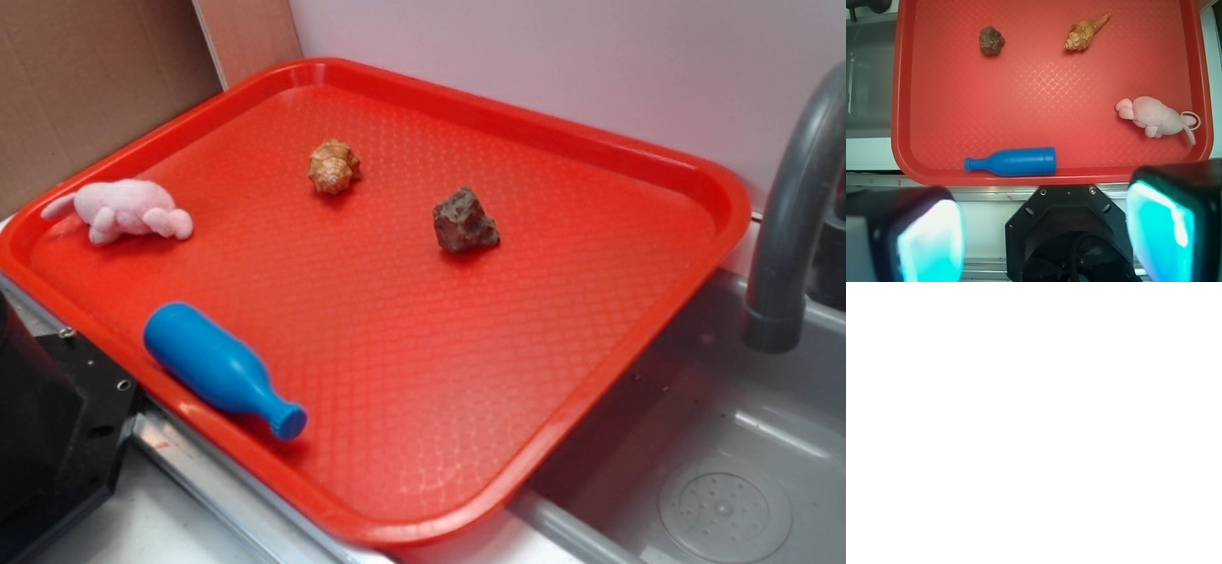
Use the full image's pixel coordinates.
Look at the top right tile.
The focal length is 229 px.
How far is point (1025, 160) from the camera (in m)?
0.265
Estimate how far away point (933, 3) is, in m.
0.308
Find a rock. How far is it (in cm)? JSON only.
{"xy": [992, 40], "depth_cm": 28.6}
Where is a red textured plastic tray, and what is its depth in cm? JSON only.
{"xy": [1045, 109], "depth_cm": 29.5}
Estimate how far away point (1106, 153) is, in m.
0.288
